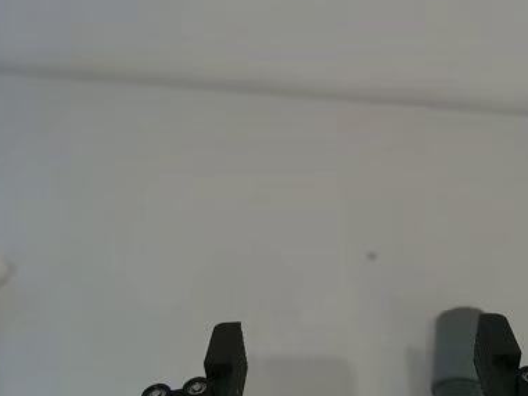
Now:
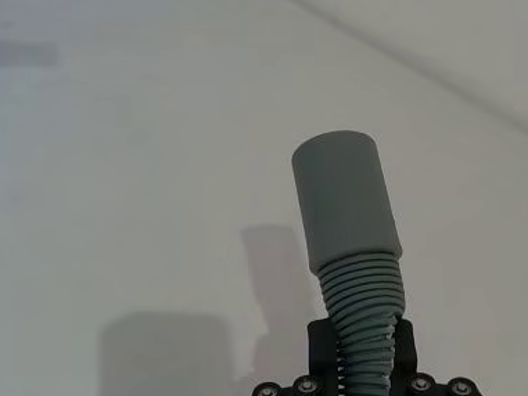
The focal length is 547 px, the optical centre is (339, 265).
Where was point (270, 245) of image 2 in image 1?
[277, 381]
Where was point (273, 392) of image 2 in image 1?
on the gripper
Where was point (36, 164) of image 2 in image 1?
out of view
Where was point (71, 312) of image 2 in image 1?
out of view
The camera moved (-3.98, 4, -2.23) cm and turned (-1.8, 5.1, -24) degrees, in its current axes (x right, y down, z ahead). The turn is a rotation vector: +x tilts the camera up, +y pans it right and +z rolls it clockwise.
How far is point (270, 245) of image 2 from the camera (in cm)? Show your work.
Match in image 1: (277, 381)
Lens distortion: small
Without the rotation = (277, 381) rotated by (1.8, -5.1, 24) degrees = (190, 320)
Parallax in x = 190 − 270 = -80 px
Pixels from centre = 190 − 339 = -149 px
Depth = (focal length × move right − pixels from centre × move ahead) / parallax = (547 × (-3.98) − (-149) × (-2.23)) / (-80) = (-2177.06 − 332.27) / (-80) = -2509.33 / (-80) = 31.4 cm
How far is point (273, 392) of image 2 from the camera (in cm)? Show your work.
Match in image 1: it moves with the camera, so can't triangulate
Depth ≈ 15.2 cm
